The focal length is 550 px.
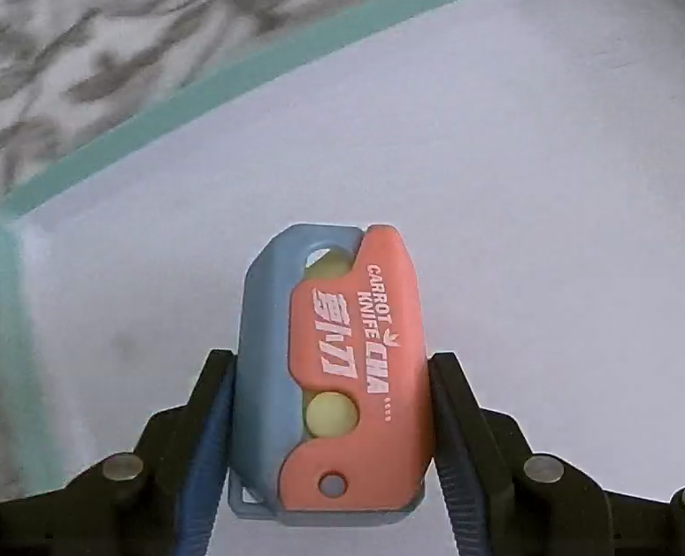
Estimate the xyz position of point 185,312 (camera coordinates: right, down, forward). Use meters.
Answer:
(-0.054, 0.013, 0.183)

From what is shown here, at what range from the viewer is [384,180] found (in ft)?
0.59

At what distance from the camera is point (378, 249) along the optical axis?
0.13 meters

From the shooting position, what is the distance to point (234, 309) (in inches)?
7.07

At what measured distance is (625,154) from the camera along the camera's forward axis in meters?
0.17

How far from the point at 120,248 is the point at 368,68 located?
115mm

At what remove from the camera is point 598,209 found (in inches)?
6.45

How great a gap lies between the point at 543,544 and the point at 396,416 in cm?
4.4

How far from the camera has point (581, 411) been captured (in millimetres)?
149

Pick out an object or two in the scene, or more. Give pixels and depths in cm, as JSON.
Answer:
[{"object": "tray", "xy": [227, 80], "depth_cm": 17.5}, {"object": "carrot knife toy", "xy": [330, 384], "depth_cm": 10.9}]

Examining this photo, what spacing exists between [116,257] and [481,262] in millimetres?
132

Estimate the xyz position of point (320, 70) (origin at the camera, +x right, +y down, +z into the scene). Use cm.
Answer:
(-0.8, -7.5, 18.7)

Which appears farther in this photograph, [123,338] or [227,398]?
[123,338]

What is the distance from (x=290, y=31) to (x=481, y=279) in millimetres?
131

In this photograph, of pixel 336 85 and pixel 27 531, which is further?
pixel 336 85

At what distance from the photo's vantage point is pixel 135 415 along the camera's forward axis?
0.18 m

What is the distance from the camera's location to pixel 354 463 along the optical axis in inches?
4.08

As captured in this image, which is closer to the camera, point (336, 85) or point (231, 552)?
point (231, 552)
